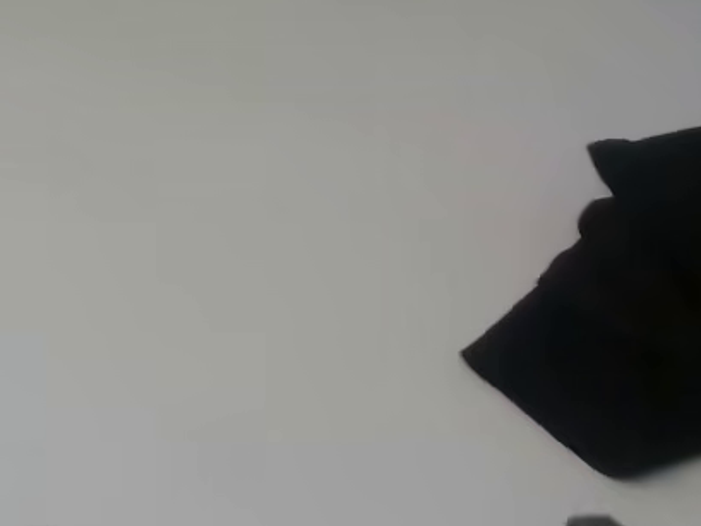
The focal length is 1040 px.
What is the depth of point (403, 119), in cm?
54.7
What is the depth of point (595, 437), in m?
0.407
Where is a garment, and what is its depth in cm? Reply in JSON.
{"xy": [660, 340], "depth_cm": 40.9}
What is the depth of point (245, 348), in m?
0.441
